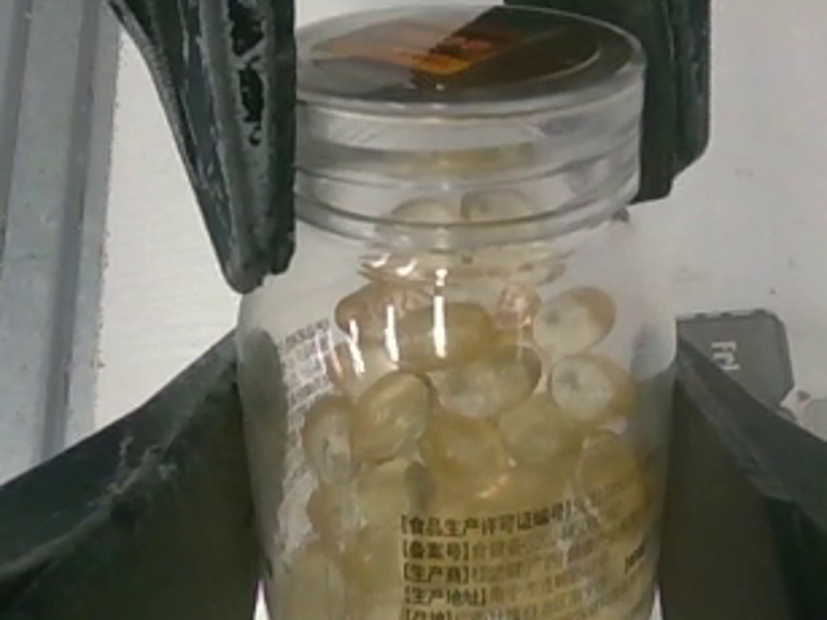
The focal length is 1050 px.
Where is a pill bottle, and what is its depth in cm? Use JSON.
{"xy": [459, 343], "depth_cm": 10.2}
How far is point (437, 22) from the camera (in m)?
0.114
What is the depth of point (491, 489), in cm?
10.5
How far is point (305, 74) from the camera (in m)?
0.102
